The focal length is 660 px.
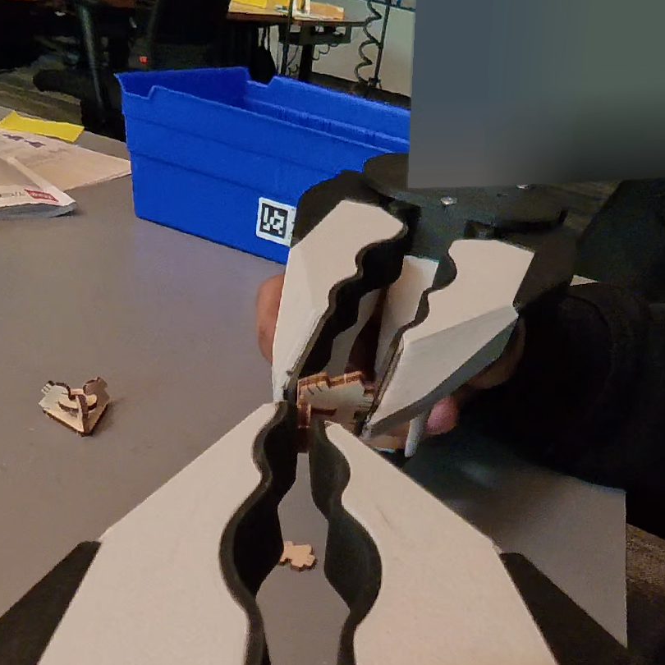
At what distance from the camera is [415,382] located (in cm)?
16.4

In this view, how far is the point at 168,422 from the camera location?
32.6 cm

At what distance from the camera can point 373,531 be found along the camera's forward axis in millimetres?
94

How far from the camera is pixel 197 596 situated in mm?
80

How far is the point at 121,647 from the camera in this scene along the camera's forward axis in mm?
72

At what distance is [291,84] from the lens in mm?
712

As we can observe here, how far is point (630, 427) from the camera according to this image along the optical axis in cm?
33.6

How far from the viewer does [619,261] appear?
97.13 inches

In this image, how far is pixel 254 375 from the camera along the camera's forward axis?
0.385 meters
